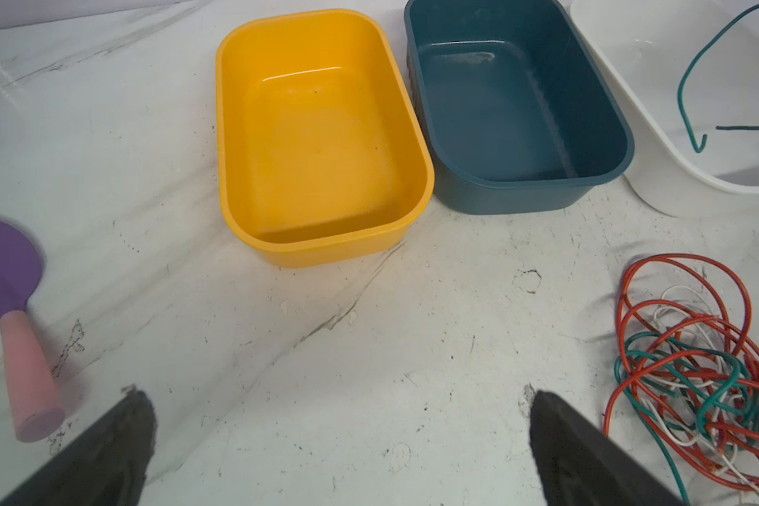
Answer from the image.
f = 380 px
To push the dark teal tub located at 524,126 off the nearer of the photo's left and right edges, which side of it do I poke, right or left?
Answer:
Left.
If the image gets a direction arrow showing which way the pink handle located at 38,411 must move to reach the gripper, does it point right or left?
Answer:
Right.
